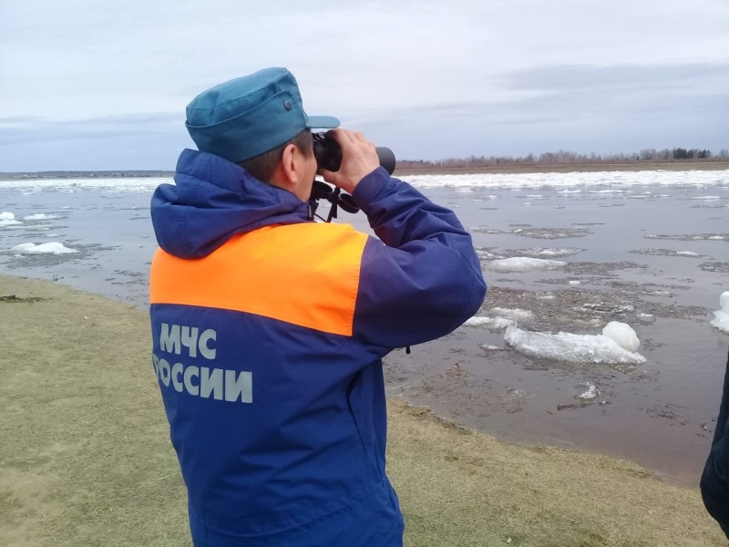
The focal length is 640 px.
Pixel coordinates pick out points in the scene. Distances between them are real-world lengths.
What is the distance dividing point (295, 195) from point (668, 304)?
7935mm

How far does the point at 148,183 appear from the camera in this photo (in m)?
69.3

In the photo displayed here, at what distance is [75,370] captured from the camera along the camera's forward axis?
5.87m

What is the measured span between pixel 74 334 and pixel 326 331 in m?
6.48

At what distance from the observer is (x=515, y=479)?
3988mm

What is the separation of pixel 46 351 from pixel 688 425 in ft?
19.1

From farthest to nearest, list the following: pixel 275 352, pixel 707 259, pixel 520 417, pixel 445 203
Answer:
pixel 445 203, pixel 707 259, pixel 520 417, pixel 275 352

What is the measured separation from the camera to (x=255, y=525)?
1545 millimetres

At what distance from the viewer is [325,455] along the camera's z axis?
154 cm

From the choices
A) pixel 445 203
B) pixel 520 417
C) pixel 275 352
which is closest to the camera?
pixel 275 352

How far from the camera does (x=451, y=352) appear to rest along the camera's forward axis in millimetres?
6816

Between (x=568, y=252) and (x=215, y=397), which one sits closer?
(x=215, y=397)

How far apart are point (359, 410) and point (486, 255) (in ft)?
36.5

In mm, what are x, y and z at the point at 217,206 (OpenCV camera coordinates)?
(-347, -158, 1521)

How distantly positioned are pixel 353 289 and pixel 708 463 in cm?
110

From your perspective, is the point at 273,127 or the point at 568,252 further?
the point at 568,252

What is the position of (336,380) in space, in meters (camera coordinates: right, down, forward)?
(-0.07, 0.25, 1.51)

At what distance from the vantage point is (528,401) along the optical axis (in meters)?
5.41

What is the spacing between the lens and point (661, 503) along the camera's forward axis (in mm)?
3744

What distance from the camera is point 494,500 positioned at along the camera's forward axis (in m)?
3.71

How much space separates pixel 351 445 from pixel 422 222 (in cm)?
61

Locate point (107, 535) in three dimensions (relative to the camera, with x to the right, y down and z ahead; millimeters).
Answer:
(-1359, 1383, 3402)

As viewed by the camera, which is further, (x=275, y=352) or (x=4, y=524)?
(x=4, y=524)
